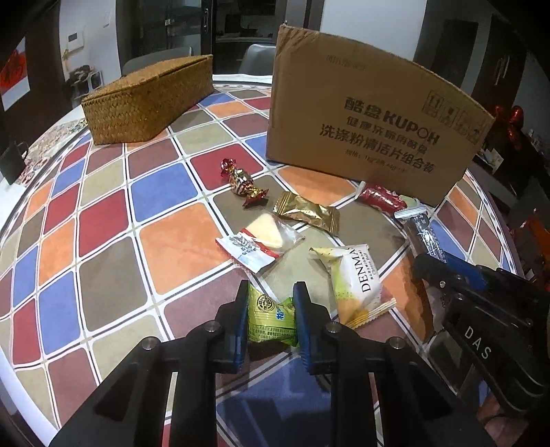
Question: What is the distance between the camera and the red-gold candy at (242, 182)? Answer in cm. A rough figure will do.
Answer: 18cm.

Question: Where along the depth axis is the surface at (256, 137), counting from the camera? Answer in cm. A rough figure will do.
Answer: 26cm.

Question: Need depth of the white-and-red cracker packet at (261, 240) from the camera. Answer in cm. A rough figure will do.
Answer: 16cm.

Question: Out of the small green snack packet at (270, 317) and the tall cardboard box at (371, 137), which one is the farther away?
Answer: The tall cardboard box.

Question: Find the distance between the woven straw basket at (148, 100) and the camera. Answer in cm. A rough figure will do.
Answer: 21cm.

